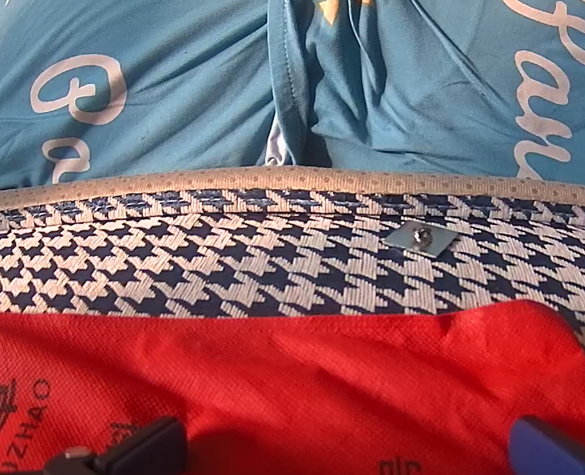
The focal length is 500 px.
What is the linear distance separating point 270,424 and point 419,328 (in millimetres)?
66

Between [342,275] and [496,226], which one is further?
[496,226]

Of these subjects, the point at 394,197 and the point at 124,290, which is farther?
the point at 394,197

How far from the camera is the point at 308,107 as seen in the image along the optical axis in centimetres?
29.1

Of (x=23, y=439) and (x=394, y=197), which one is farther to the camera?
(x=394, y=197)

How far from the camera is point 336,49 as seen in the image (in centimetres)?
27.8

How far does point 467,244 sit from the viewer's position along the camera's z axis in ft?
0.782

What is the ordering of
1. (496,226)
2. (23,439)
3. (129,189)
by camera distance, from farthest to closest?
(129,189) > (496,226) > (23,439)

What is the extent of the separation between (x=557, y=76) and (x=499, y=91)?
0.041 meters

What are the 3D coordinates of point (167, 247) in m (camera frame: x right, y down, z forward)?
(-0.066, 0.004, 0.256)

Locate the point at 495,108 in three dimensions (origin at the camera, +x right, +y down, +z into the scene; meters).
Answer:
(0.120, -0.082, 0.278)

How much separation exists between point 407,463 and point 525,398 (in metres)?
0.048

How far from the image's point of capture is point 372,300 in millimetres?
205

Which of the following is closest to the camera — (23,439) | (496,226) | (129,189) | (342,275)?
(23,439)

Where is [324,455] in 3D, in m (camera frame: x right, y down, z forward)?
(0.009, 0.065, 0.139)

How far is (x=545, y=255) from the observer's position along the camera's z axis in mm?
228

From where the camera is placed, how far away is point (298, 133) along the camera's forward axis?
29.3 centimetres

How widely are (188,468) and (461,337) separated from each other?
0.345 ft

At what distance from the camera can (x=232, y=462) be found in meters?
0.140

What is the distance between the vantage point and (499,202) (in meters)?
0.262

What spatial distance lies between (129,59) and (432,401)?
27.7 cm

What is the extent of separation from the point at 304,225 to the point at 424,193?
0.068 meters

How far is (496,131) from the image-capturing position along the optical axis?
280mm
